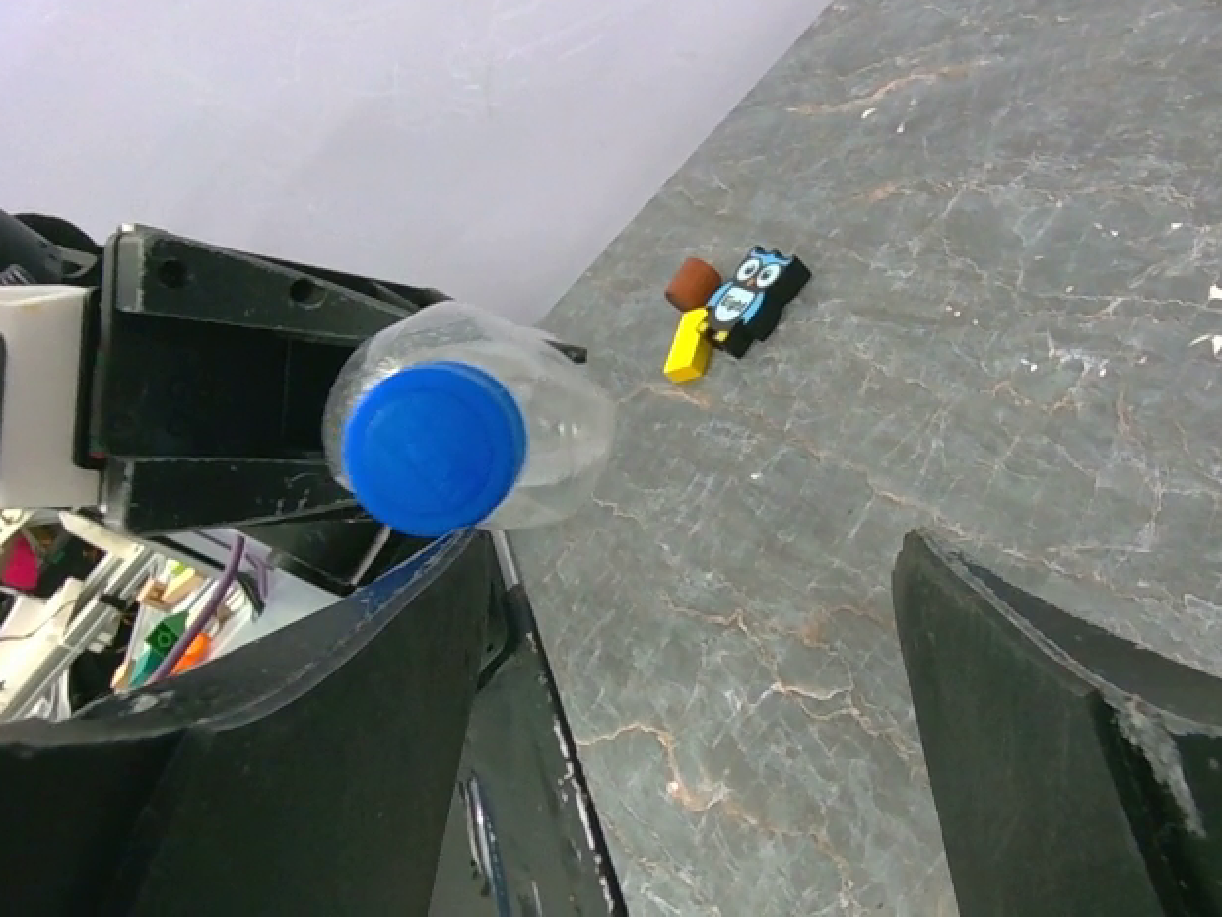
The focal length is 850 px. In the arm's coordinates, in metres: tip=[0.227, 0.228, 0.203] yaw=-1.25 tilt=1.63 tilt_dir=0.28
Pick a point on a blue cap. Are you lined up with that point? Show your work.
Blue cap: pixel (434, 428)
Where the gripper would land, going straight down: (1083, 842)
Offset right in the image ≈ -0.023 m
Offset up in the image ≈ 0.011 m
Image right, in the arm's axes = (cos(yaw), sin(yaw)) = (cos(-1.25), sin(-1.25)) = (0.315, -0.949)
Image up, in the arm's axes = (-sin(yaw), cos(yaw)) = (0.949, 0.315)
Move = offset right × image right + offset up × image up = -0.023 × (0.315, -0.949) + 0.011 × (0.949, 0.315) = (0.003, 0.025) m
Goal = tip + move = (0.227, 0.228) + (0.003, 0.025) = (0.230, 0.253) m
Length of the move = √(0.003² + 0.025²) = 0.025 m
Lined up (within 0.02 m)? 0.025 ≥ 0.02, so no
